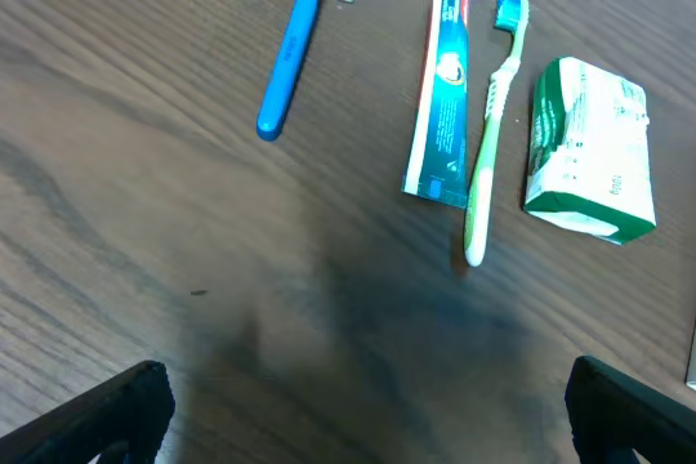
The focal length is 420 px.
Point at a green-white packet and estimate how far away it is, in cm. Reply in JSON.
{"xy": [589, 172], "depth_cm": 18.8}
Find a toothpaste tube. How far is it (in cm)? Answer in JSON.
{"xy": [437, 174], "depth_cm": 19.9}
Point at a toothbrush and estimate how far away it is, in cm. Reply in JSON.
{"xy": [498, 90], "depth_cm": 22.7}
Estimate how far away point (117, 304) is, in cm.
16.0
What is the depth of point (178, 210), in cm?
17.8
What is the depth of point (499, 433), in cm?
17.0
